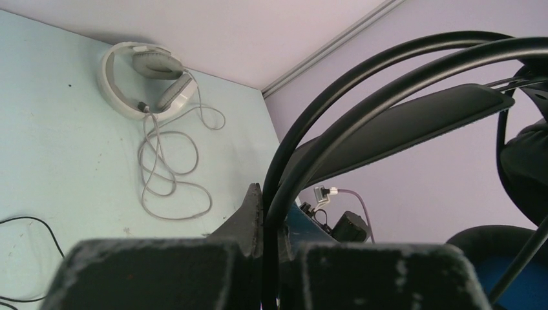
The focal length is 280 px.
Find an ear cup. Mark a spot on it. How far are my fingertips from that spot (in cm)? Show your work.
Where the fingertips would meet: pixel (271, 188), depth ≈ 14.9 cm
Ear cup: pixel (156, 66), depth ≈ 65.0 cm
Forward = object depth − fingertip depth = 65.0 − 14.9 = 50.1 cm
Right of the fingertips ≈ -27.9 cm
Down from the fingertips ≈ -22.8 cm
Total distance = √(forward² + right² + down²) = √(50.1² + (-27.9)² + (-22.8)²) = 61.7 cm
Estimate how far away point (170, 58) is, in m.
0.644
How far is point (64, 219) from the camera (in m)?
0.442
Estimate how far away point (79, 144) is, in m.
0.505
